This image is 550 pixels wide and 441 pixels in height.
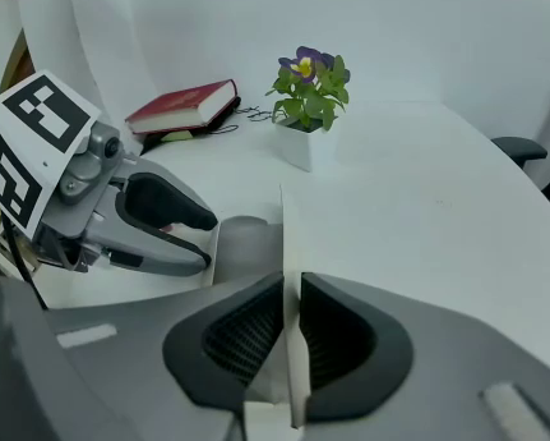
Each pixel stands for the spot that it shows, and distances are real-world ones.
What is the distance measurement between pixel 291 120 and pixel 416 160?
0.639ft

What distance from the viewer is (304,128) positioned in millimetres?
244

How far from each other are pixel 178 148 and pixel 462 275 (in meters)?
0.538

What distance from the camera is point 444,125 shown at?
26.6 cm

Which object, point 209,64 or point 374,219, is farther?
point 209,64

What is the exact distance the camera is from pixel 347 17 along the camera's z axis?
257 mm

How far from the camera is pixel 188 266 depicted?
153mm

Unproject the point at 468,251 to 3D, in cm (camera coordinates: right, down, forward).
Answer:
(18.3, 3.9, 13.5)

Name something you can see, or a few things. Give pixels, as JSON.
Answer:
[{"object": "lid", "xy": [292, 240]}]

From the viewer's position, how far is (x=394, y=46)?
27.6 centimetres

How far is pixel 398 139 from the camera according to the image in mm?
268

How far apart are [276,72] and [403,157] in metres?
0.376

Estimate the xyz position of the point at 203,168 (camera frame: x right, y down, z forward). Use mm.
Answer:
(-131, -91, 334)

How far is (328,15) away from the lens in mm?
265

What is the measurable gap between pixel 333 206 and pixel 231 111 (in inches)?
17.24

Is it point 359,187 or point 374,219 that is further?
point 359,187

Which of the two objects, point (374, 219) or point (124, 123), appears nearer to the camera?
point (374, 219)

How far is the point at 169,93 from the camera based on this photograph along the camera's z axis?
478 millimetres
